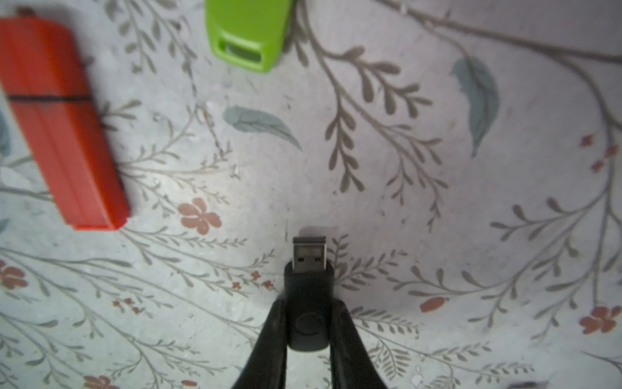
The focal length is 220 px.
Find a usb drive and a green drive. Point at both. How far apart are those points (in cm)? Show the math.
Usb drive: at (308, 286), depth ~ 8.5 cm
Green drive: at (248, 33), depth ~ 5.0 cm
Difference in the image plane ~ 7.0 cm
Depth difference = 8.5 - 5.0 = 3.5 cm
Distance = sqrt(difference in the image plane**2 + depth difference**2) = sqrt(7.0**2 + 3.5**2) = 7.8 cm
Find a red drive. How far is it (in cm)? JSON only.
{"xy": [60, 123], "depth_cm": 5.8}
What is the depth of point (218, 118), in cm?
6.6
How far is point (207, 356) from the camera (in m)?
0.109
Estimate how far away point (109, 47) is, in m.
0.059
